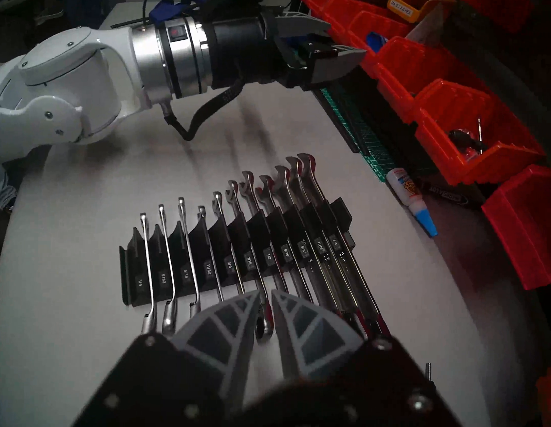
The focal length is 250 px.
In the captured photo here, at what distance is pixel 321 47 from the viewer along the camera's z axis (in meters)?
0.215

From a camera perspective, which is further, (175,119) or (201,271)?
(175,119)

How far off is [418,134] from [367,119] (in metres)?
0.168

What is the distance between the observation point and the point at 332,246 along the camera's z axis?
0.823 ft

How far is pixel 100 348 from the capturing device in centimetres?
16.8

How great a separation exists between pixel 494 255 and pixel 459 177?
21.1 centimetres

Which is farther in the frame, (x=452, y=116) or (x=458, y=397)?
(x=452, y=116)

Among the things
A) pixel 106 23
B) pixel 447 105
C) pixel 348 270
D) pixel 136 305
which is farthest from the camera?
pixel 106 23

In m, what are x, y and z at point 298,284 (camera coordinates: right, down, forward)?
(0.023, 0.068, 0.233)

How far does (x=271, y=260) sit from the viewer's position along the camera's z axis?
0.224 meters

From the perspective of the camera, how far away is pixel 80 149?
27.0cm

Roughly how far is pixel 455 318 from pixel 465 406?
9.9cm

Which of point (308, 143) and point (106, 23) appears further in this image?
point (106, 23)

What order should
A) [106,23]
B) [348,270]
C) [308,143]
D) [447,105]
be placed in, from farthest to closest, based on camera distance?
1. [106,23]
2. [308,143]
3. [447,105]
4. [348,270]

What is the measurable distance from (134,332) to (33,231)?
0.150 metres

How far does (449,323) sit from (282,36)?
1.311ft

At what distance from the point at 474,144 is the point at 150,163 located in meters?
0.398

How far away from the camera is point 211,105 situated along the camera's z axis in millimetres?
210

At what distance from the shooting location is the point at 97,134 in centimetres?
22.1

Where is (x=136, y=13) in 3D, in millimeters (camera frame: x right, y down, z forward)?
(-355, -526, 543)

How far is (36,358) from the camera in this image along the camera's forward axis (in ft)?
0.479

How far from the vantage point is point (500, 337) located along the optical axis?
26.1cm

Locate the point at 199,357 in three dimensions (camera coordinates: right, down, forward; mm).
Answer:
(-22, 42, 67)
